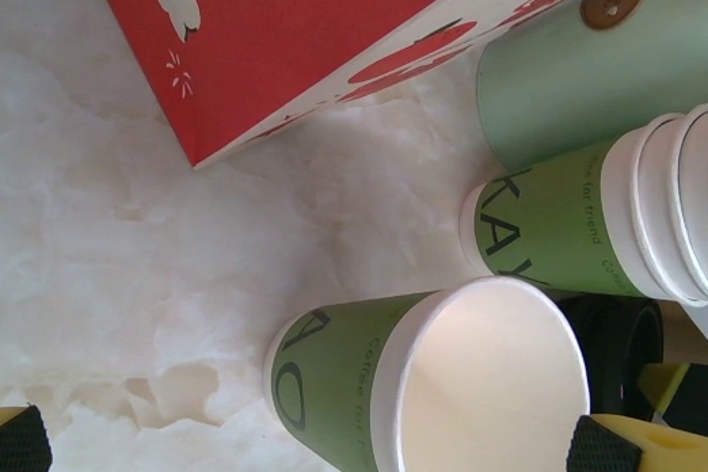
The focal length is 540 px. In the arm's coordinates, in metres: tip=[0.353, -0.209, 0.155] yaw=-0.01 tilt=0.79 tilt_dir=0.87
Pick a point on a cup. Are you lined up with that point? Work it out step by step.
Cup: at (478, 417)
Where the gripper would land if it went straight down: (113, 365)
Offset right in the picture: about 0.125 m
Offset up in the picture: about -0.020 m
Picture right, in the arm's axes = (cos(yaw), sin(yaw)) = (cos(-0.01), sin(-0.01)) = (1.000, -0.010)
Picture up, in the arm's axes = (-sin(yaw), cos(yaw)) = (0.010, 1.000)
Move = offset right * picture right + offset up * picture up = 0.125 * (1.000, -0.010) + (-0.020) * (0.010, 1.000) = (0.125, -0.021) m
Goal = tip + move = (0.353, -0.209) + (0.125, -0.021) = (0.478, -0.230) m
Distance to move = sqrt(0.125^2 + (-0.021)^2) = 0.127 m
Lined up (within 0.02 m)? 0.127 >= 0.02, so no
